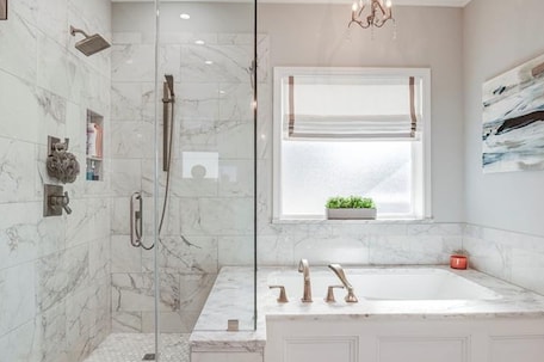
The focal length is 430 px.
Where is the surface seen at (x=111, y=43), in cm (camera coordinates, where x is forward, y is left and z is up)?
(233, 84, 73)

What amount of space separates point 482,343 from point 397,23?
227 cm

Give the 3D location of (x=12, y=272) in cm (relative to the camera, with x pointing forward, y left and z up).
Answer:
(207, 118, -42)

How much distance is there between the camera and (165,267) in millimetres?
2253

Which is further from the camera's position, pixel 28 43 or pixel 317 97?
pixel 317 97

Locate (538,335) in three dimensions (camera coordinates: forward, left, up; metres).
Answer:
(2.01, -1.31, -0.75)

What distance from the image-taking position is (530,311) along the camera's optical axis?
200 cm

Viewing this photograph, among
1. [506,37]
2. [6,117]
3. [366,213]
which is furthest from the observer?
[366,213]

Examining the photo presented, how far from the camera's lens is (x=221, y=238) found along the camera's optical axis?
2.36 m

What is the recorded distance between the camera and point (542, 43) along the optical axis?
2241 mm

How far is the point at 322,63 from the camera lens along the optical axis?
10.3 ft

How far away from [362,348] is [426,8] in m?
2.48

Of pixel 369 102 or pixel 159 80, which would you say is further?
pixel 369 102

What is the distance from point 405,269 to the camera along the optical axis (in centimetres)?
301

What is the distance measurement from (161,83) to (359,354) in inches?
66.4

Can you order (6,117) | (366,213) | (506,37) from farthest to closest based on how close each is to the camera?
(366,213), (506,37), (6,117)

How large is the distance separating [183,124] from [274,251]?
1.31 meters

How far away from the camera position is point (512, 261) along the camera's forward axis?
252cm

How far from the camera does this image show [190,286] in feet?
7.73

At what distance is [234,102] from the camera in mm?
2298

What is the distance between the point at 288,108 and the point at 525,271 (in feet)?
6.23

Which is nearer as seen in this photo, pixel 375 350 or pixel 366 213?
pixel 375 350

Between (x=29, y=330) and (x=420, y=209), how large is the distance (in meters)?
2.56
